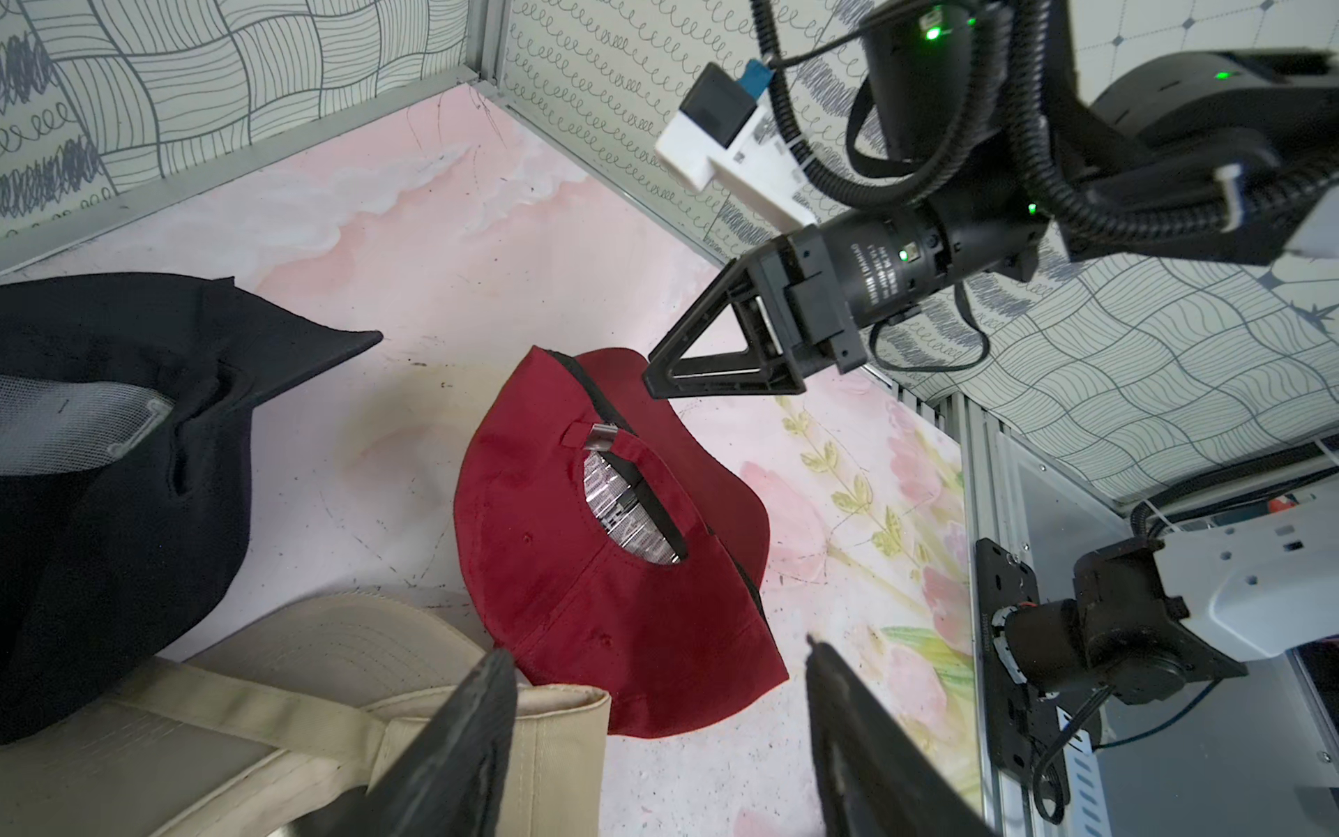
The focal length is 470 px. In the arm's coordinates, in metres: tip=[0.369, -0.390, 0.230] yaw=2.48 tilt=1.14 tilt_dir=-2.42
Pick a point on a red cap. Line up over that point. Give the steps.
Red cap: pixel (621, 623)
Where the gripper would land: (547, 724)
Offset right in the image ≈ 0.048 m
Offset up in the image ≈ 0.052 m
Image right, in the arm's axes = (cos(yaw), sin(yaw)) = (cos(2.48), sin(2.48)) = (-0.789, 0.614)
Image up, in the arm's axes = (-sin(yaw), cos(yaw)) = (-0.614, -0.789)
Move = offset right × image right + offset up × image up = 0.048 × (-0.789, 0.614) + 0.052 × (-0.614, -0.789) = (-0.070, -0.012) m
New position = tip + move = (0.369, -0.390) + (-0.070, -0.012) = (0.299, -0.402) m
Distance to move = √((-0.070)² + (-0.012)²) = 0.071 m
Lined up already (within 0.02 m)? 0.071 ≥ 0.02, so no
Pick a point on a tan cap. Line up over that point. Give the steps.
Tan cap: pixel (220, 745)
Where the gripper would land: (547, 724)
Offset right in the image ≈ -0.117 m
Offset up in the image ≈ -0.006 m
Image right, in the arm's axes = (cos(yaw), sin(yaw)) = (cos(2.48), sin(2.48)) = (-0.789, 0.614)
Image up, in the arm's axes = (-sin(yaw), cos(yaw)) = (-0.614, -0.789)
Move = offset right × image right + offset up × image up = -0.117 × (-0.789, 0.614) + (-0.006) × (-0.614, -0.789) = (0.096, -0.067) m
New position = tip + move = (0.369, -0.390) + (0.096, -0.067) = (0.465, -0.457) m
Distance to move = √(0.096² + (-0.067)²) = 0.117 m
Lined up already (within 0.02 m)? 0.117 ≥ 0.02, so no
